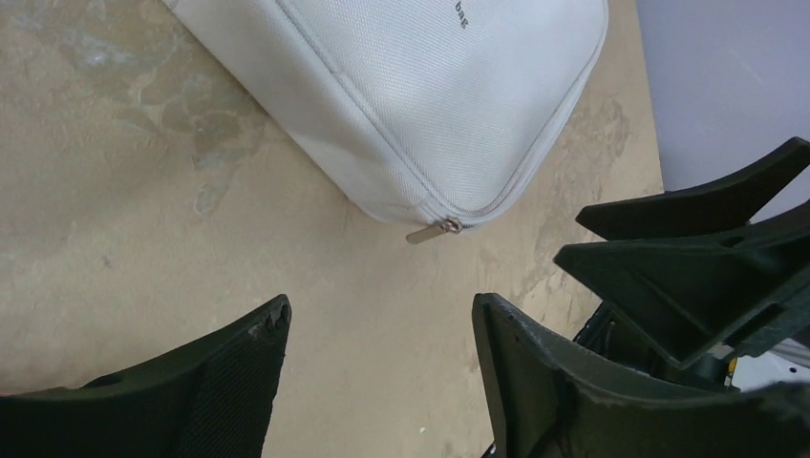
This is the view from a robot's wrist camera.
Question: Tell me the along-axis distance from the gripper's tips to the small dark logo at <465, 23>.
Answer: Around 16.0 cm

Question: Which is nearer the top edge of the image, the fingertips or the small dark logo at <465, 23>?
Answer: The small dark logo at <465, 23>

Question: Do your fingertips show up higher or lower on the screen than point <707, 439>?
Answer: Higher

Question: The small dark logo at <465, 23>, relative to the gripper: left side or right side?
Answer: Right

